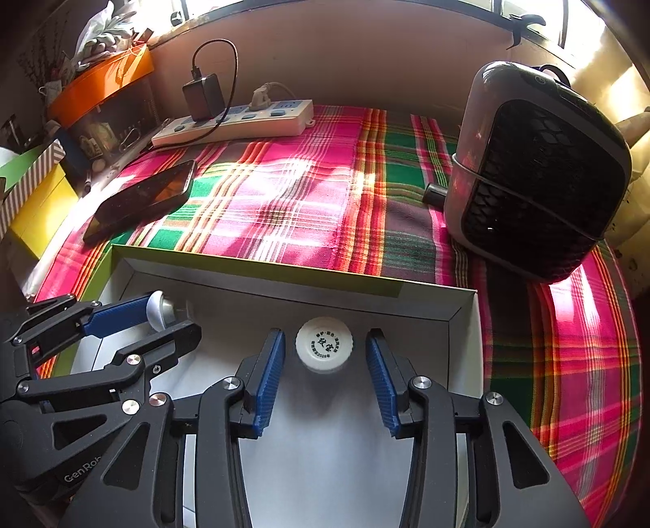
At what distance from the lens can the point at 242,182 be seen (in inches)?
8.52

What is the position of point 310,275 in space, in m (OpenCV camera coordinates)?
(-0.006, 0.002, 0.118)

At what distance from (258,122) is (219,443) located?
1.014 ft

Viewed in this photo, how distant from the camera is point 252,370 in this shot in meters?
0.088

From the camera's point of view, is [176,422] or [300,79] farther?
[300,79]

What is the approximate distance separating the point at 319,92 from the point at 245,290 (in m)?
0.381

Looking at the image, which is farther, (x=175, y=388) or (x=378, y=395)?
(x=175, y=388)

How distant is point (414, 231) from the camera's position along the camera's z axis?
0.170 m

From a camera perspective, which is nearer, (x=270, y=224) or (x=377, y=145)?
(x=270, y=224)

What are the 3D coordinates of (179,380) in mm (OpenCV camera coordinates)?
(-84, 64, 119)

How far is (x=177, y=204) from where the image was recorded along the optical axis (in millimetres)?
206

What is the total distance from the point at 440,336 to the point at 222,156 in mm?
284

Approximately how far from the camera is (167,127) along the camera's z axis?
0.998 feet

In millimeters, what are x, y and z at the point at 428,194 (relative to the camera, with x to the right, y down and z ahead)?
(87, -64, 187)

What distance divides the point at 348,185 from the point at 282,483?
216mm

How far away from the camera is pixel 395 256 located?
0.159 meters

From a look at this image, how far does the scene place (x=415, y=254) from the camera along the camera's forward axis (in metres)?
0.159

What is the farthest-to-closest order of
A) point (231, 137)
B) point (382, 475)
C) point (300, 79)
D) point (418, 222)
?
point (300, 79), point (231, 137), point (418, 222), point (382, 475)

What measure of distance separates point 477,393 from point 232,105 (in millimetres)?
530

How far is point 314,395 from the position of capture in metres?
0.114

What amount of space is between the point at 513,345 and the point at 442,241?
89mm

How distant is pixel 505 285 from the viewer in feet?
0.463

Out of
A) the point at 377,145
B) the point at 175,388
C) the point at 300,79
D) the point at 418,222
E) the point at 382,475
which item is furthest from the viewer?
the point at 300,79
